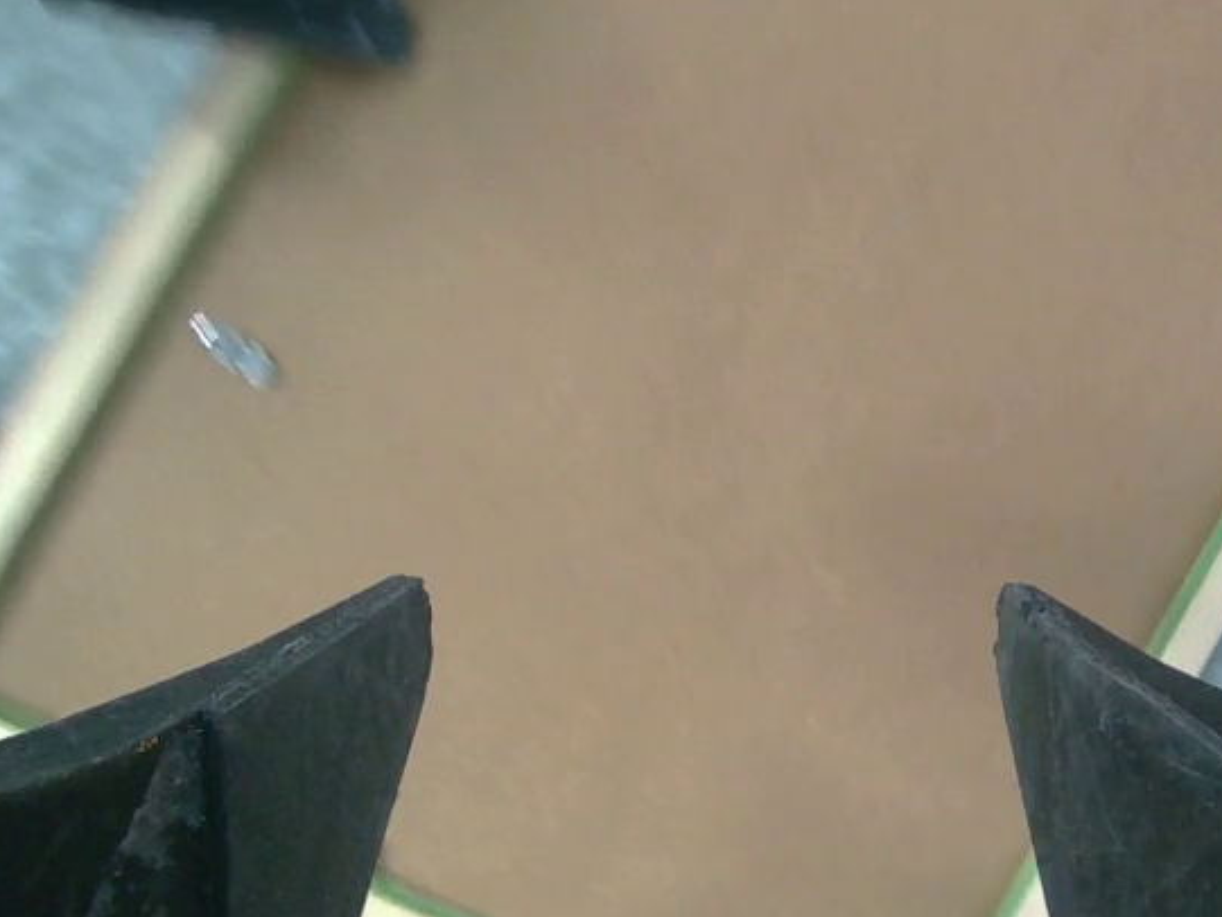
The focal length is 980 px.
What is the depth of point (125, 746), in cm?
8.1
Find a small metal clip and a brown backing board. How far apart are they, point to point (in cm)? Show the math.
Small metal clip: pixel (233, 348), depth ~ 26.7 cm
Brown backing board: pixel (766, 290), depth ~ 29.0 cm
Offset across the image ~ 14.8 cm
Depth offset = 29.0 - 26.7 = 2.3 cm
Straight-line distance = sqrt(offset across the image**2 + depth offset**2) = sqrt(14.8**2 + 2.3**2) = 15.0 cm
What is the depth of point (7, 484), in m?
0.256
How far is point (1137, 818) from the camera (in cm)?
9.4
